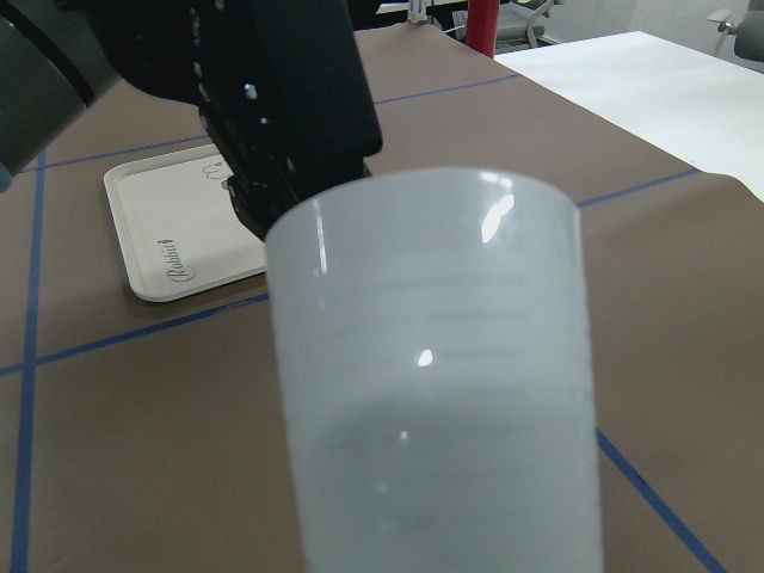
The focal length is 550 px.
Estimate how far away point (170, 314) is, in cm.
52.9
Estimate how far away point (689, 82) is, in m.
1.231
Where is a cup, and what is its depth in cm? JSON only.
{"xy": [427, 291], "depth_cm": 11.9}
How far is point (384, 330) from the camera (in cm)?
11.7
